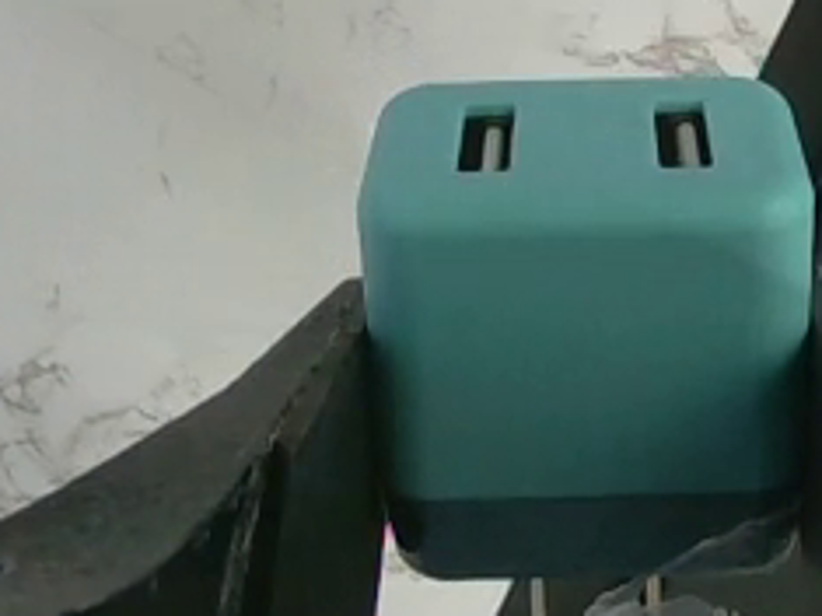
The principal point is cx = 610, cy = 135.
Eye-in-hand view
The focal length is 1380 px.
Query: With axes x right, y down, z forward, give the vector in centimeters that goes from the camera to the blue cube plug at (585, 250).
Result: -0.2, 1.0, 11.8
